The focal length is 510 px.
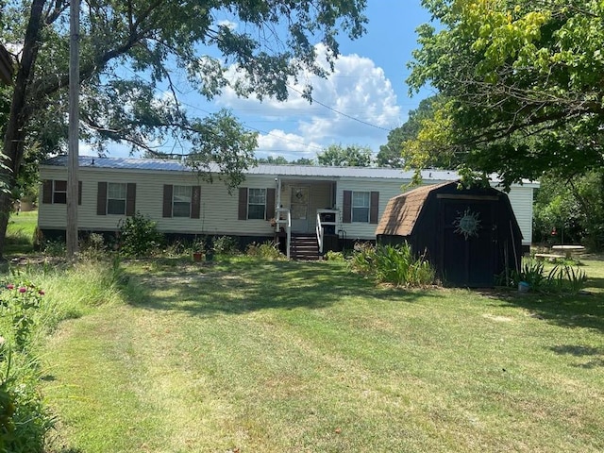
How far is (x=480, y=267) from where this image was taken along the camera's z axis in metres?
11.5

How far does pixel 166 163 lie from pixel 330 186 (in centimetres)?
688

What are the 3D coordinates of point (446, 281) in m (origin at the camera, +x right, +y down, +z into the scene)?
(3.23, 1.23, 11.41)

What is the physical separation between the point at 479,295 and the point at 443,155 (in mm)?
2990

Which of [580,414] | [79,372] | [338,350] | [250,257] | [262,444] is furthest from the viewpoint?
[250,257]

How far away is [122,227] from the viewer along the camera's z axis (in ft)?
62.6

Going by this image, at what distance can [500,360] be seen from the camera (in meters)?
5.48

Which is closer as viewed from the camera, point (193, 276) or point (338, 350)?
point (338, 350)

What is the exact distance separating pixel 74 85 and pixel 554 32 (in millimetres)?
10410

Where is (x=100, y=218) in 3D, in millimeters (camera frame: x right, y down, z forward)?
(-7734, -308, 19609)

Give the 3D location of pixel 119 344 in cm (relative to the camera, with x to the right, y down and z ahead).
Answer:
(-212, 137, 593)

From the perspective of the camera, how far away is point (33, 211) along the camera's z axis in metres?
55.8

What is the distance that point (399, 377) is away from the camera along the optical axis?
15.8 feet

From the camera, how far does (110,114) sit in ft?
59.0

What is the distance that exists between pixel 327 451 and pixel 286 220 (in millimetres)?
16491

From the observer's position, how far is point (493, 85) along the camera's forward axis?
7.65 metres

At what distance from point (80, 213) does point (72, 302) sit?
521 inches

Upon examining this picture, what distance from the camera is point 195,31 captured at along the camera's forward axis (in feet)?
47.9

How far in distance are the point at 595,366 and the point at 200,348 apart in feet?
13.9

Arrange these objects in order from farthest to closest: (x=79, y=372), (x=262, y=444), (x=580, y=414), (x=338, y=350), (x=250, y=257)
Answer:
(x=250, y=257) > (x=338, y=350) > (x=79, y=372) > (x=580, y=414) > (x=262, y=444)

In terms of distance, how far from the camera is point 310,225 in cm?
2111

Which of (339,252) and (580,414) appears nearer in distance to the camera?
(580,414)

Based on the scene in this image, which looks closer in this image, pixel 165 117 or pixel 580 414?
pixel 580 414
